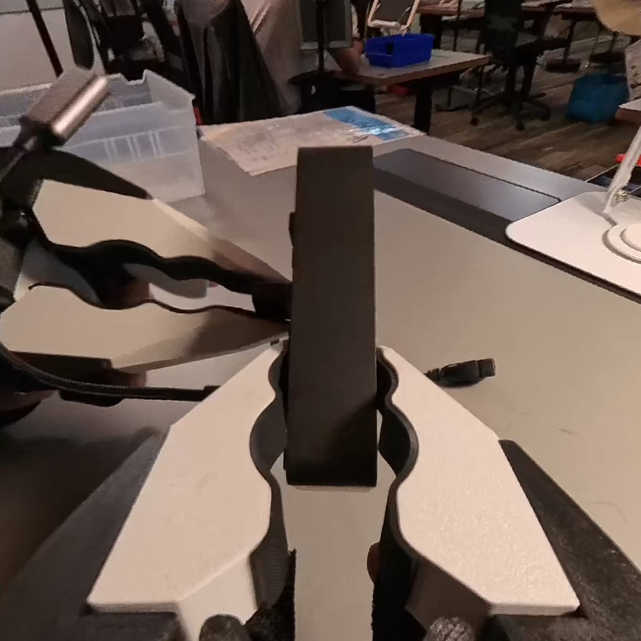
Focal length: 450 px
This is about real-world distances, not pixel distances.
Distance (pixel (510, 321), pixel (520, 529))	285 millimeters
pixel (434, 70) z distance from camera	2391 millimeters
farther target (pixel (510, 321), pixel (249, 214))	pixel (249, 214)
